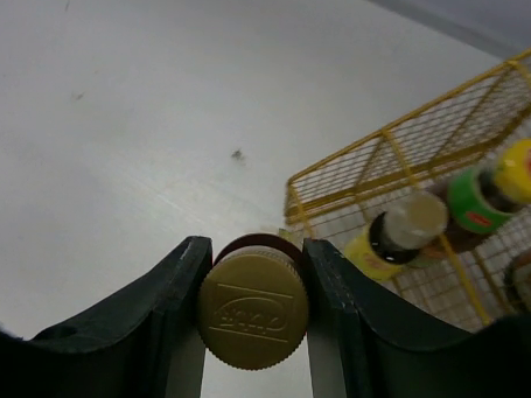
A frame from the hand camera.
> From the camera, how far is the green label at pixel <470, 202>? Measure in metres. A rough figure will do.
0.27
> Estimate the true distance between the green label at pixel <470, 202> and the yellow label at pixel <370, 258>. Measure in metres. A rough figure will do.
0.08
> The dark condiment bottle at pixel <252, 311> vs the yellow label at pixel <370, 258>, which is nearer the lens?
dark condiment bottle
